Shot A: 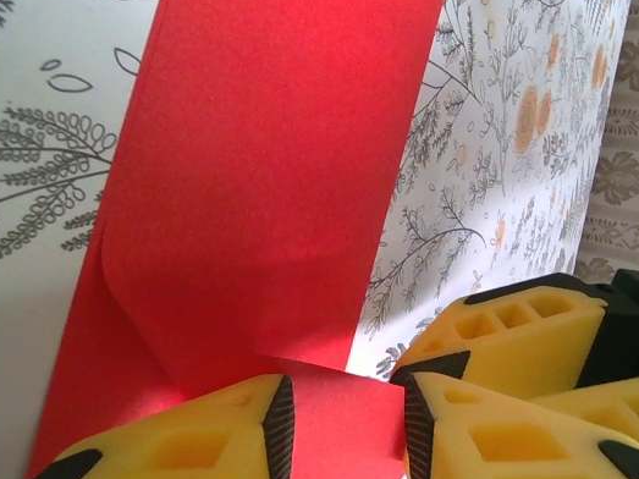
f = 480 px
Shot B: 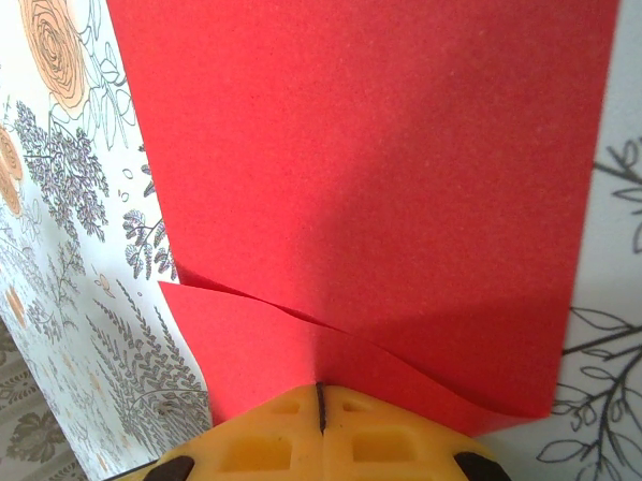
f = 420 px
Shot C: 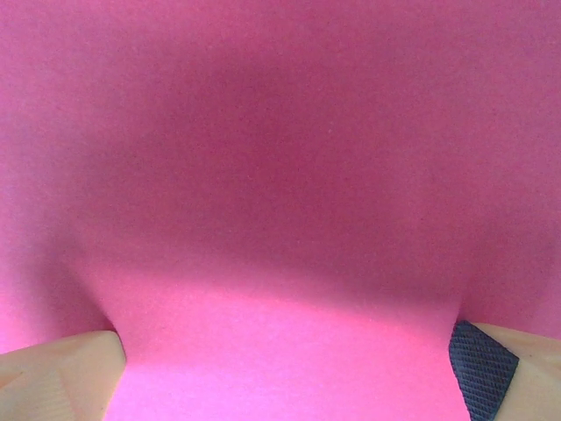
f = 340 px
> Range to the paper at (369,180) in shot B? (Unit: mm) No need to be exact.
64 mm
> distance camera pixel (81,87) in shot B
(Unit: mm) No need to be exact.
120 mm
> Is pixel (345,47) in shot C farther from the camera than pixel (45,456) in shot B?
no
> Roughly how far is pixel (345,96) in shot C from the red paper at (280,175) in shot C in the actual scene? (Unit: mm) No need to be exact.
20 mm
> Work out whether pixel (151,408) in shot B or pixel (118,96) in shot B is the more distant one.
pixel (151,408) in shot B
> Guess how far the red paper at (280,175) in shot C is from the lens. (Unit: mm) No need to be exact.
71 mm
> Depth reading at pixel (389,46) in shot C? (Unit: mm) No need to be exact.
62 mm
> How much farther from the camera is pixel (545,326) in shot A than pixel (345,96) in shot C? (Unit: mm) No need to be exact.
64 mm
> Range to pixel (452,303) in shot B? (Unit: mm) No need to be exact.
62 mm
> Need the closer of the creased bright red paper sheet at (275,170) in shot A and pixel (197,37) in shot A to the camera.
pixel (197,37) in shot A
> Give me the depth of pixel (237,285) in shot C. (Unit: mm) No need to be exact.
83 mm
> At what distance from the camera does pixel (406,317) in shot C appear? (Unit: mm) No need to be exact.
89 mm
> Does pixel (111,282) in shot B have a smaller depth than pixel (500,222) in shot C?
no
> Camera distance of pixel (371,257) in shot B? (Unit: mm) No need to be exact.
69 mm
